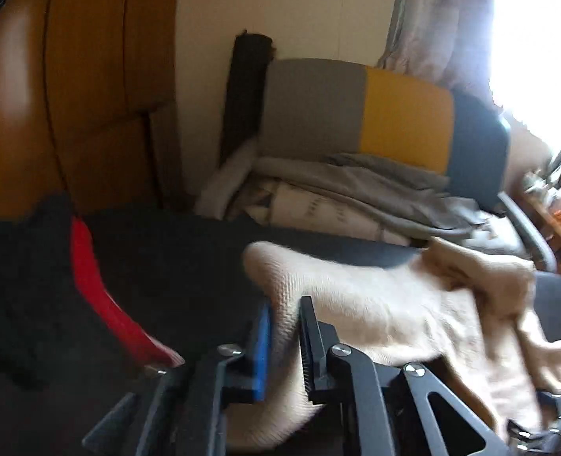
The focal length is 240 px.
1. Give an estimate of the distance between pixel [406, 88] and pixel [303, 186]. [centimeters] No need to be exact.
I get 61 centimeters.
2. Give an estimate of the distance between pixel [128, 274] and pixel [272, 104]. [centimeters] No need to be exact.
I get 75 centimeters.
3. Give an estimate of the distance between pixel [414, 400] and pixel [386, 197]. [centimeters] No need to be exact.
I get 76 centimeters.
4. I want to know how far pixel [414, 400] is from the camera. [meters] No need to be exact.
Depth: 0.05 meters.
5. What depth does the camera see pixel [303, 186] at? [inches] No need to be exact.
The camera is 28 inches from pixel [303, 186].
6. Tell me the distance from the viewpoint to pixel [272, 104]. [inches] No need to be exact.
About 32 inches.
